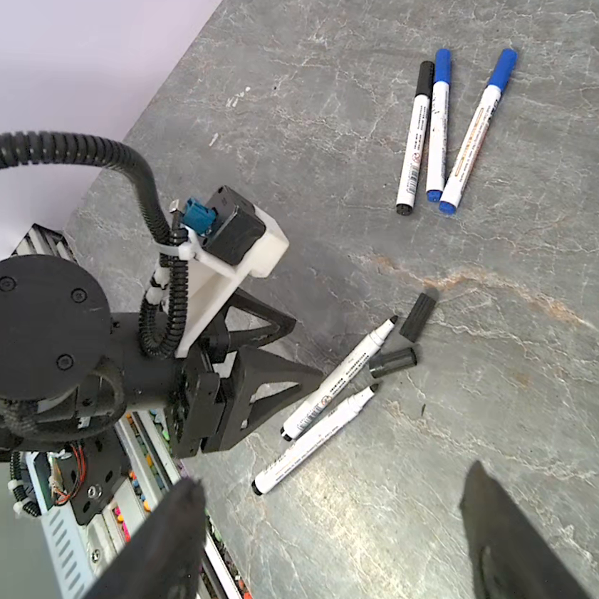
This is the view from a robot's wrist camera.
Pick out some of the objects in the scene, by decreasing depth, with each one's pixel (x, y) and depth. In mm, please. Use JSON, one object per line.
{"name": "white marker", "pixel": [439, 118], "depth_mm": 405}
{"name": "white marker", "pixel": [410, 174], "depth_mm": 402}
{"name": "white marker", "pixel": [449, 202], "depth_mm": 375}
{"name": "black marker cap", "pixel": [420, 313], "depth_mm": 358}
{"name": "black marker cap", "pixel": [383, 364], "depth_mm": 356}

